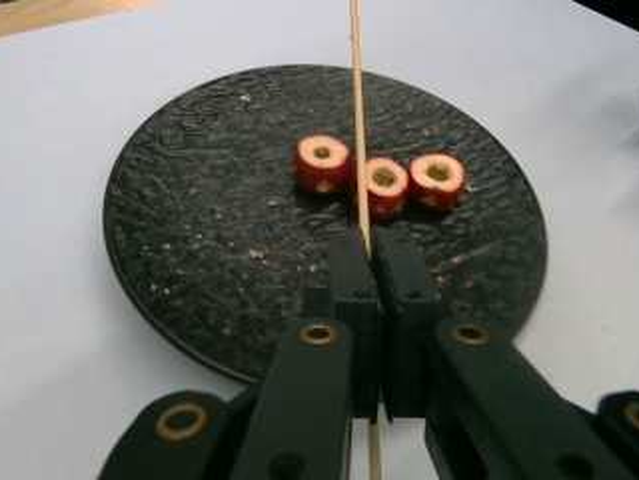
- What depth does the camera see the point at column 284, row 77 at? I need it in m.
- Close to 0.267 m.
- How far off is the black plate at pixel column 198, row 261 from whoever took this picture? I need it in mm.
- I'd say 186 mm.
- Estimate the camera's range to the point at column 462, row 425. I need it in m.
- It's roughly 0.067 m from the lens.
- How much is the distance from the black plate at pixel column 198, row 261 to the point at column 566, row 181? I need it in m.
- Looks like 0.226 m.
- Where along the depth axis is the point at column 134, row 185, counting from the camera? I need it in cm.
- 19.9 cm from the camera.
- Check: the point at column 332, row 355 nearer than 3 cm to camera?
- no
